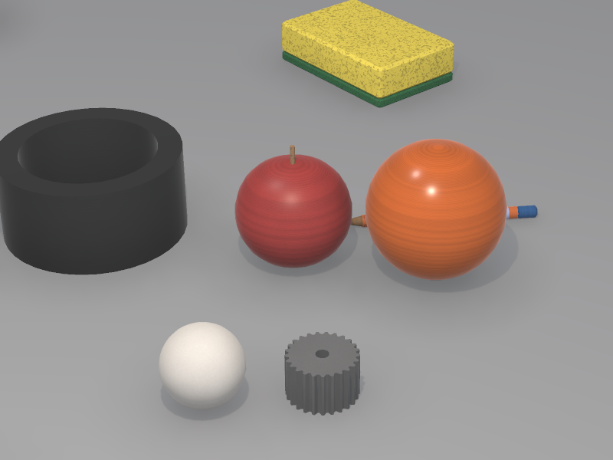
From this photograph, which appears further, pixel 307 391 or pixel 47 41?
pixel 47 41

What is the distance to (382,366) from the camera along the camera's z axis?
0.65 meters

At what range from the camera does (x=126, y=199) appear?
706 millimetres

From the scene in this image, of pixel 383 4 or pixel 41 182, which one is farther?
pixel 383 4

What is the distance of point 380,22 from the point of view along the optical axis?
93.9 cm

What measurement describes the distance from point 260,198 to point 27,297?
0.13 m

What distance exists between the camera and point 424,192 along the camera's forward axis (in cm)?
67.0

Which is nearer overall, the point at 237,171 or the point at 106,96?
the point at 237,171

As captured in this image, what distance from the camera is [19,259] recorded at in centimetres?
73.6

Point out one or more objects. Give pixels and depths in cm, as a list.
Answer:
- gear [322, 373]: 61.1 cm
- sponge [368, 52]: 89.6 cm

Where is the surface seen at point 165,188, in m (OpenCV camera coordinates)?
(-0.075, -0.022, 0.724)

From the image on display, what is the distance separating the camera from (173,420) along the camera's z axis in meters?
0.62

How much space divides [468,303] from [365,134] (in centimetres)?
19.4

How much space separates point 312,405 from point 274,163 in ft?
0.48

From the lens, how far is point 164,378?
2.000ft

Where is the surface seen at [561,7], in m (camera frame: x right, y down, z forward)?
(0.194, -0.169, 1.034)

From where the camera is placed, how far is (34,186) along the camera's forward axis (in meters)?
0.71

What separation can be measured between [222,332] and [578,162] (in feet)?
1.00
